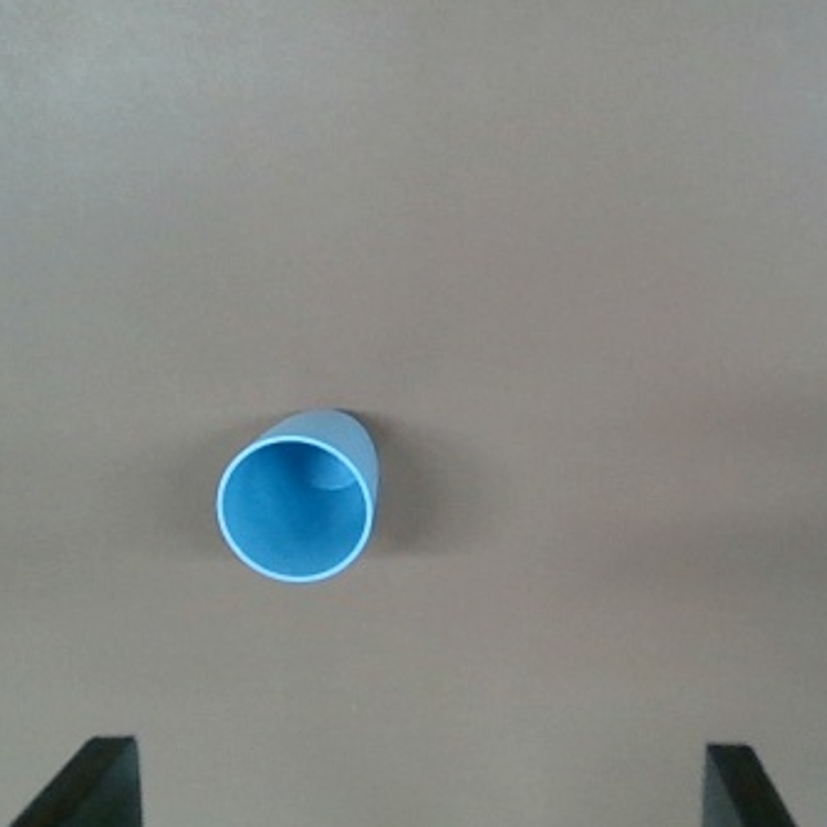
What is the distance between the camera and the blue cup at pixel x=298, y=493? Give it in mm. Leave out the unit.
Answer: 564
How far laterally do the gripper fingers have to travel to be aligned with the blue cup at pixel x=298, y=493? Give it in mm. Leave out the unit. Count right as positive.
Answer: -100
